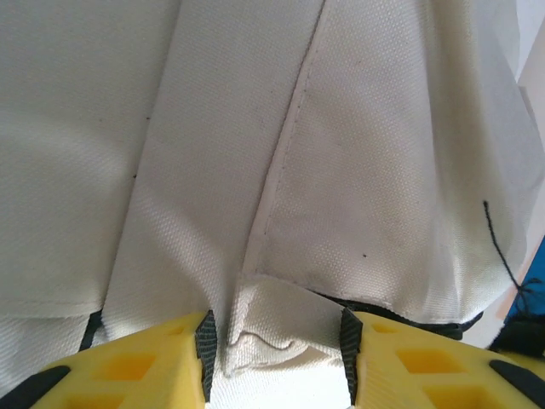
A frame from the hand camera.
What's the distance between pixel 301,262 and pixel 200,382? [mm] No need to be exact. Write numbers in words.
Forty-one millimetres.
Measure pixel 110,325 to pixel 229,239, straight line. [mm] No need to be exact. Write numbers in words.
Forty millimetres.
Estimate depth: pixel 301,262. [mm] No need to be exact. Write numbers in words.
Ninety-seven millimetres.
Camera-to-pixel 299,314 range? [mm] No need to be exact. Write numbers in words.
Ninety-seven millimetres.
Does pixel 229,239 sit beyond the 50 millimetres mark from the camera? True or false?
True.
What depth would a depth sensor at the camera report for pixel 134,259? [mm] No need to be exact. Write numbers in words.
Ninety-two millimetres.
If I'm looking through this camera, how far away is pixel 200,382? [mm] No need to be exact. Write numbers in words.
Eighty-one millimetres.
